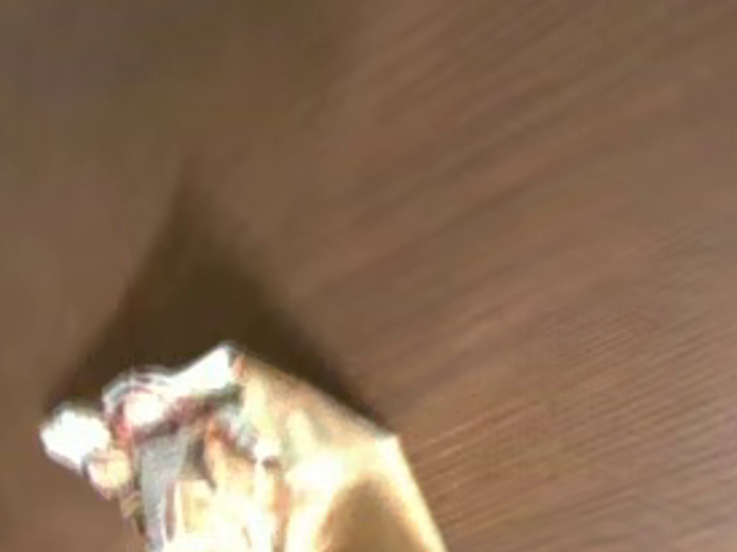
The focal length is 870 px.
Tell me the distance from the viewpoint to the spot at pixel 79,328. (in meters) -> 0.327
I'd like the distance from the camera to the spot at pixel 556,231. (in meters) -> 0.273
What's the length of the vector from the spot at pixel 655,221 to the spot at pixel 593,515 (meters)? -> 0.096
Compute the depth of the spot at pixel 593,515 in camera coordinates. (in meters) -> 0.273
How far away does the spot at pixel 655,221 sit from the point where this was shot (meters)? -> 0.263
